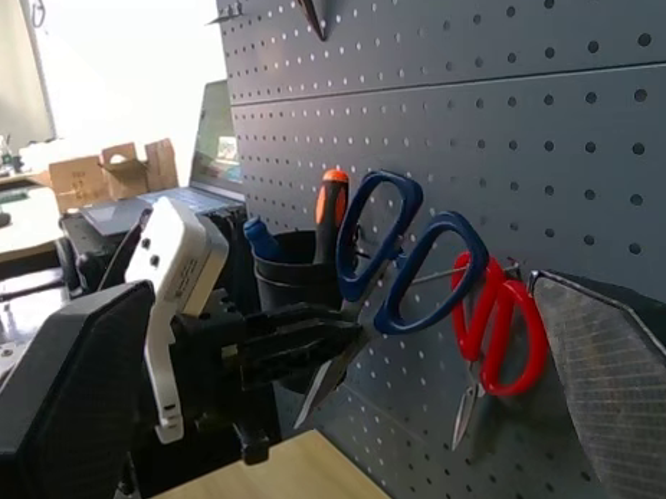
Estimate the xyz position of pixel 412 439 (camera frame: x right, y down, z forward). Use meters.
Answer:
(0.066, 0.161, 0.488)

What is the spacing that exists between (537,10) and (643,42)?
0.182ft

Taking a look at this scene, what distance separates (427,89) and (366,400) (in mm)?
304

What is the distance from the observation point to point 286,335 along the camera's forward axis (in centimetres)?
28.2

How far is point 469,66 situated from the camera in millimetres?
331

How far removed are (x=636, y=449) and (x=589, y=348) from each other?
0.016 meters

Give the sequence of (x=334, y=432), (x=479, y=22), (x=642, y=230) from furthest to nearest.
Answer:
(x=334, y=432), (x=479, y=22), (x=642, y=230)

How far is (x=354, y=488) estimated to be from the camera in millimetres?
558

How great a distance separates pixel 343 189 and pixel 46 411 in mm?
394

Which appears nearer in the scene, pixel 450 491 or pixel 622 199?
pixel 622 199

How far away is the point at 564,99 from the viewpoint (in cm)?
28.3

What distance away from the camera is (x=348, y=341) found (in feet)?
0.997

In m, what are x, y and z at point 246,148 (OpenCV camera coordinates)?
(-0.103, -0.119, 0.664)

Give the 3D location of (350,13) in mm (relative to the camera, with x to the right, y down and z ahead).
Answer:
(12, -173, 418)

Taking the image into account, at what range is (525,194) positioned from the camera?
31.7 cm

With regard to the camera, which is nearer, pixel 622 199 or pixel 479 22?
pixel 622 199

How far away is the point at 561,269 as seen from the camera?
12.19 inches

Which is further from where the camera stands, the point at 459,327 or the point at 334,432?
the point at 334,432

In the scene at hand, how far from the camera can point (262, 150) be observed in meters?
0.628

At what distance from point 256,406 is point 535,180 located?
18.6cm

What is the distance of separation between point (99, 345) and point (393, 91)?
350mm

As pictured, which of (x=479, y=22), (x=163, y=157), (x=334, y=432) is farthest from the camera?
(x=163, y=157)

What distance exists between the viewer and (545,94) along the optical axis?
292 millimetres
